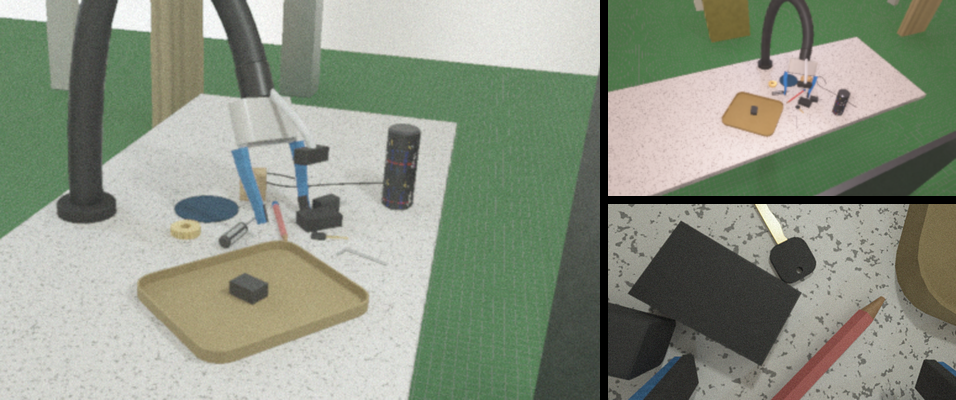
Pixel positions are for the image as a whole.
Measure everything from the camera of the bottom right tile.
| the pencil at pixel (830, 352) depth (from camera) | 93 millimetres. |
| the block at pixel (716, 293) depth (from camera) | 78 millimetres. |
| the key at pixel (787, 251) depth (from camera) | 103 millimetres. |
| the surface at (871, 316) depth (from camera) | 99 millimetres. |
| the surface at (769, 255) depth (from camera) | 103 millimetres. |
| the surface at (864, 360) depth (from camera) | 107 millimetres. |
